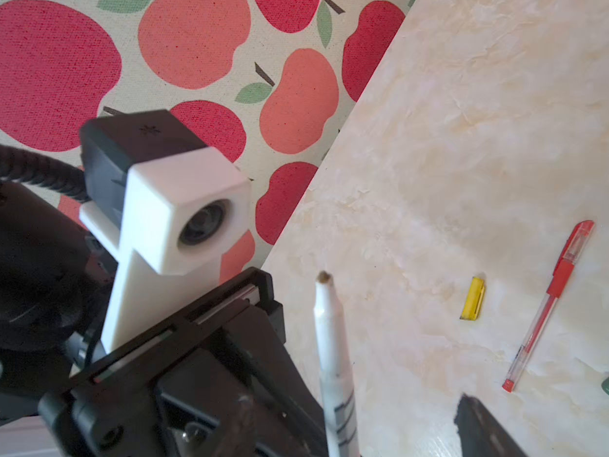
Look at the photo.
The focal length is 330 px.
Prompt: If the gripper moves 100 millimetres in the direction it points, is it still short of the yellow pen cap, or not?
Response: Yes.

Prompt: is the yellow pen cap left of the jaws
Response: No.

